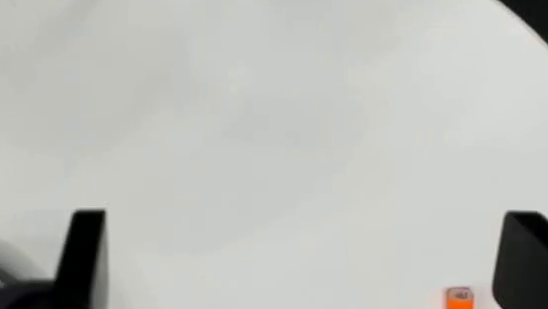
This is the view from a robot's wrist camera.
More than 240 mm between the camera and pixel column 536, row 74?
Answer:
yes
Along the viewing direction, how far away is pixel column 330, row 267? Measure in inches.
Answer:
22.3 in
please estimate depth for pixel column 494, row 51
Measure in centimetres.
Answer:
51.7 cm
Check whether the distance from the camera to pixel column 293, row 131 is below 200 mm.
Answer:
no
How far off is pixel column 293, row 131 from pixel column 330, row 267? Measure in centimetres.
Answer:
11.4 cm
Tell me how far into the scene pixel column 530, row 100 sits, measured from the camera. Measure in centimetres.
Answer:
53.1 cm
